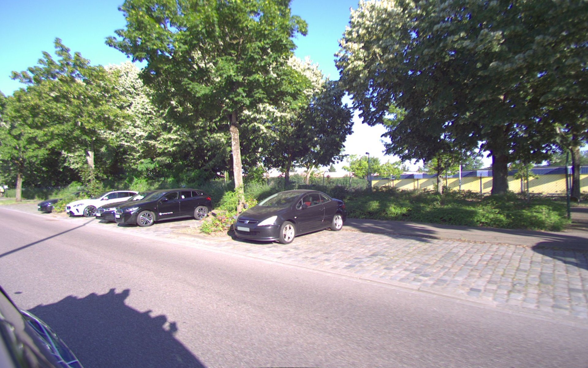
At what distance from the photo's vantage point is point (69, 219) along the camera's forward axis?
58.1ft

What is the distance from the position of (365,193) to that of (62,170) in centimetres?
4453

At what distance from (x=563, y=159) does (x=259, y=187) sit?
14121 mm

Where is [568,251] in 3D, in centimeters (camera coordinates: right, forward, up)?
(611, 668, -144)

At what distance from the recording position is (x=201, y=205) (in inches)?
601

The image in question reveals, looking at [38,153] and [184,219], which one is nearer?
[184,219]

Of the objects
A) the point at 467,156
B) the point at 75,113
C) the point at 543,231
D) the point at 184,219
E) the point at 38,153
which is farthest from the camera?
the point at 38,153

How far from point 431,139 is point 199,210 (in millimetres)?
11436

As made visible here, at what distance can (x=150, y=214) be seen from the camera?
13.2 meters

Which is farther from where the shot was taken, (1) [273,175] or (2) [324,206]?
(1) [273,175]

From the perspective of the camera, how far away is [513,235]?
8335 mm

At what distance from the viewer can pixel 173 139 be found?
66.5ft

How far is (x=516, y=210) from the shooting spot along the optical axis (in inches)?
407

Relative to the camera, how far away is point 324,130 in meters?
19.5

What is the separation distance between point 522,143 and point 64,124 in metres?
24.6

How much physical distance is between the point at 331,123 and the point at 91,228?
1305 centimetres

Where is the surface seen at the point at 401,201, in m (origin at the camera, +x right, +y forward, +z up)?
(4.87, 13.31, -0.79)

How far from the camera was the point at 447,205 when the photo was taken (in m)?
12.2

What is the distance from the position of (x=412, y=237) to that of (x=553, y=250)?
121 inches

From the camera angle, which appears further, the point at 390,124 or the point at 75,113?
the point at 390,124

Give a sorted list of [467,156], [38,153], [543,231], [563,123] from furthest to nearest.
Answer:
[38,153] → [467,156] → [563,123] → [543,231]

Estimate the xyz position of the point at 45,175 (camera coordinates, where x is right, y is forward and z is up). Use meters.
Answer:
(-32.84, 41.08, 0.98)

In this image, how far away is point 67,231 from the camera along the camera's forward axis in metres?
12.0
